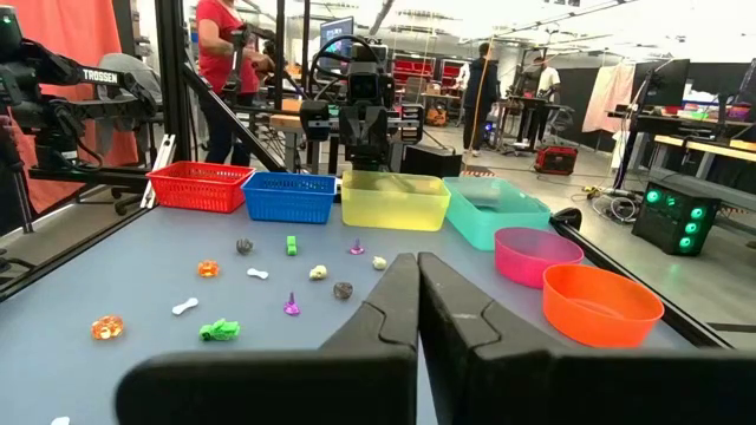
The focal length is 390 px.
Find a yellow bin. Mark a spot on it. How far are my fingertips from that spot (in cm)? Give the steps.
Where the fingertips would meet: at (414, 275), depth ≈ 10.9 cm
Yellow bin: at (390, 200), depth ≈ 62.2 cm
Ahead = object depth − fingertip depth = 62.2 − 10.9 = 51.3 cm
Right of the fingertips ≈ 1.1 cm
Down from the fingertips ≈ -3.5 cm
Distance = √(ahead² + right² + down²) = √(51.3² + 1.1² + (-3.5)²) = 51.4 cm
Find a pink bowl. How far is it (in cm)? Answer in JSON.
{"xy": [526, 263], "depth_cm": 49.1}
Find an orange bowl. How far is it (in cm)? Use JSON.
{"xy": [584, 311], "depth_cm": 38.0}
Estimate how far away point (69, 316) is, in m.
0.349
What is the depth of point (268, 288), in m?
0.427
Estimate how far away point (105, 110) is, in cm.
85.6
